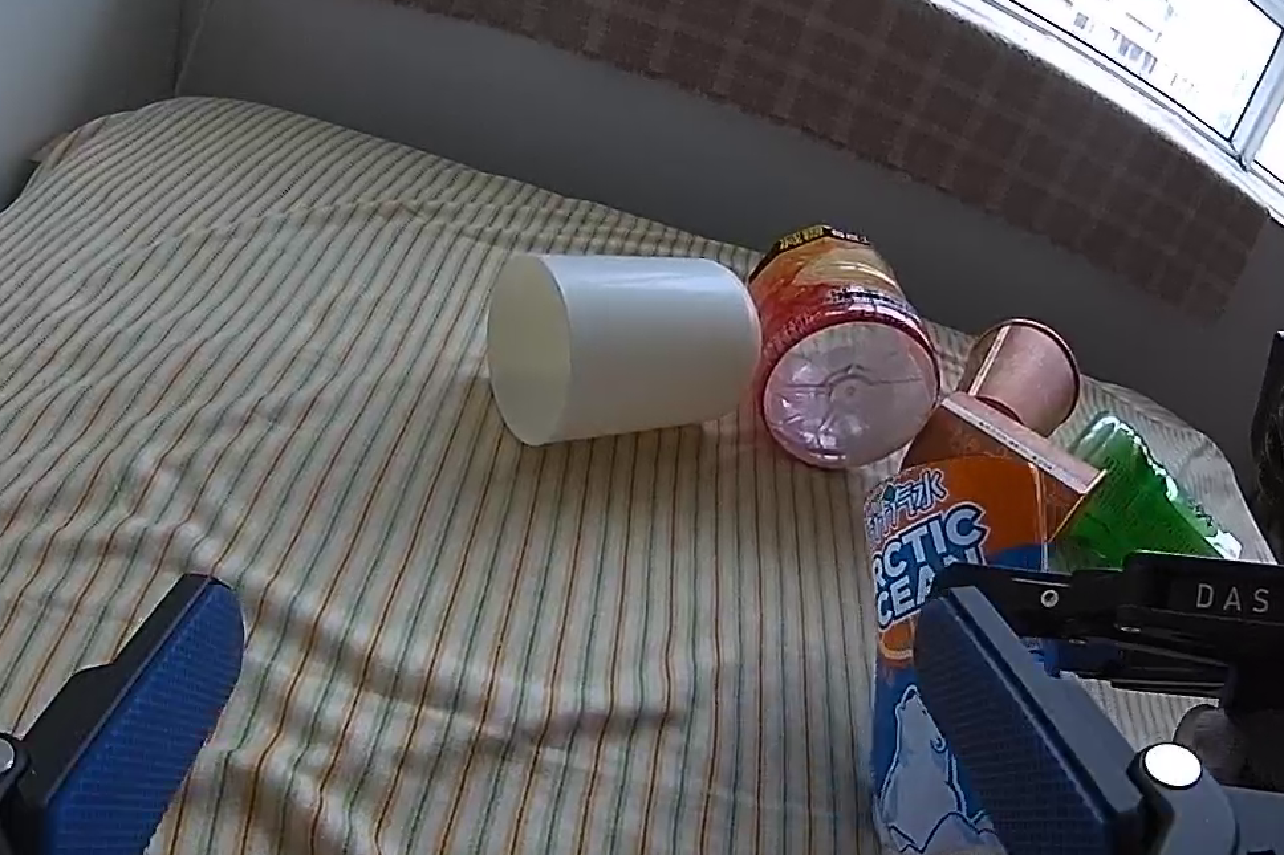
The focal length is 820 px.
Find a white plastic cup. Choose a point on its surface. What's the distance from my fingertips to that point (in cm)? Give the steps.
Where the fingertips would meet: at (568, 571), depth ≈ 13.1 cm
White plastic cup: at (592, 341), depth ≈ 29.2 cm
Forward = object depth - fingertip depth = 29.2 - 13.1 = 16.1 cm
Right of the fingertips ≈ 0.8 cm
Down from the fingertips ≈ -4.1 cm
Distance = sqrt(forward^2 + right^2 + down^2) = sqrt(16.1^2 + 0.8^2 + (-4.1)^2) = 16.6 cm
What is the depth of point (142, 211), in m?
0.37
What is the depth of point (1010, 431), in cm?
33.6
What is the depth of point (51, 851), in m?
0.06
